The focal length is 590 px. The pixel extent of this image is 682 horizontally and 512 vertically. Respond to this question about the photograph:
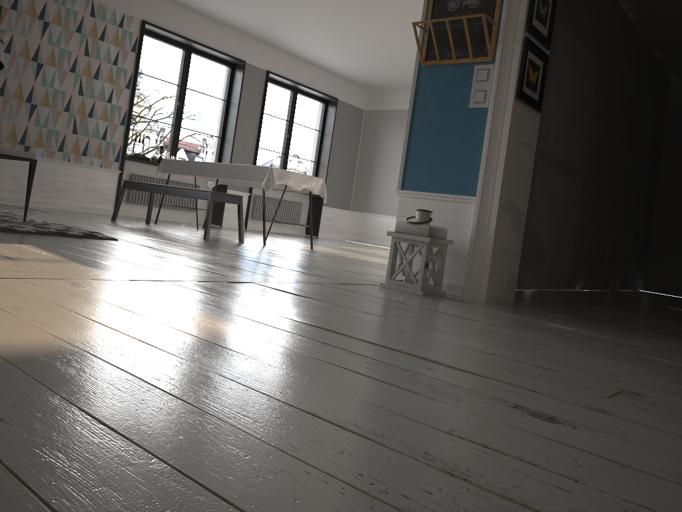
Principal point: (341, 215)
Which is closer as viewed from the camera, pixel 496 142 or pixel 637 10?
pixel 496 142

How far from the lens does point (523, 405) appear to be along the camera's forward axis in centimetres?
127

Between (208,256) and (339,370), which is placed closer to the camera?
(339,370)

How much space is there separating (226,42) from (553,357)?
8064 mm

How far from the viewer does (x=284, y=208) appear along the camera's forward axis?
1054 centimetres

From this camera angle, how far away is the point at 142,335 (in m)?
1.41

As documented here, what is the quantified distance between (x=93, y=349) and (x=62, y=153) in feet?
22.1

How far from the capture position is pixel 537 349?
6.63ft

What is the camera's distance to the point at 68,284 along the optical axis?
6.44 feet

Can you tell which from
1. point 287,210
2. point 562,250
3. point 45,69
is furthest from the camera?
point 287,210

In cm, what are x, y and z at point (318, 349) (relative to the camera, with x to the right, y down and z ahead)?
(-6, 35, 153)

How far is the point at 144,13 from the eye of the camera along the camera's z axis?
786cm

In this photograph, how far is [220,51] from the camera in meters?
8.89

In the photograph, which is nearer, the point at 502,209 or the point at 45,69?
the point at 502,209

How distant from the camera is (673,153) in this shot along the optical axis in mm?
8211

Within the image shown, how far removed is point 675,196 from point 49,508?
9.02 m

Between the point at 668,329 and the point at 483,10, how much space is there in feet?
7.06

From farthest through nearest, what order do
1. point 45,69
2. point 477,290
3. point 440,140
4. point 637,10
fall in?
point 45,69 > point 637,10 > point 440,140 > point 477,290

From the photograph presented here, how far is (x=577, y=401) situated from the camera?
1.37m

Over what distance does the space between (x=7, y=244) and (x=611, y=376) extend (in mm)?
2672

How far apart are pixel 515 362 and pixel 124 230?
415 cm

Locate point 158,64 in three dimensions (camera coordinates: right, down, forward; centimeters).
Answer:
(-1321, -1093, 4258)

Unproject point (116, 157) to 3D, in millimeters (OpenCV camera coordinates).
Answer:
(-2964, -773, 7770)
